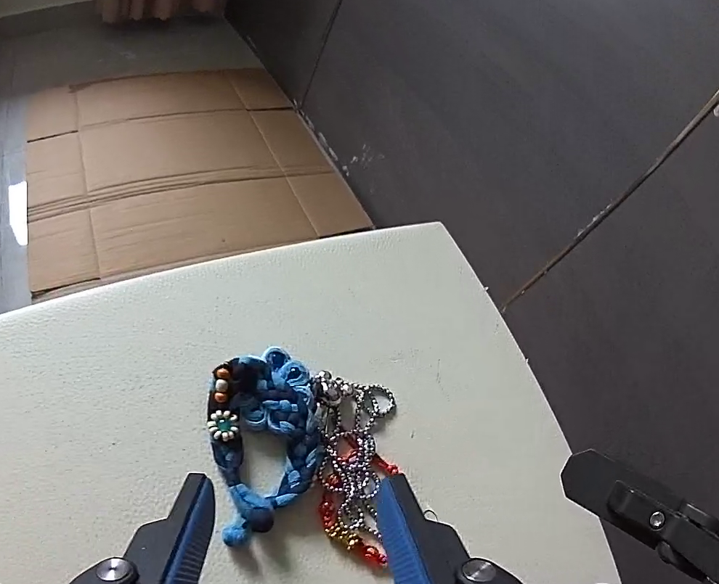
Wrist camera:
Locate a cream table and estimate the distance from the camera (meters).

(x=0, y=446), 0.137 m

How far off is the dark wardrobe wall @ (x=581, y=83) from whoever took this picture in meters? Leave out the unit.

0.513

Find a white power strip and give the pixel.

not in this picture

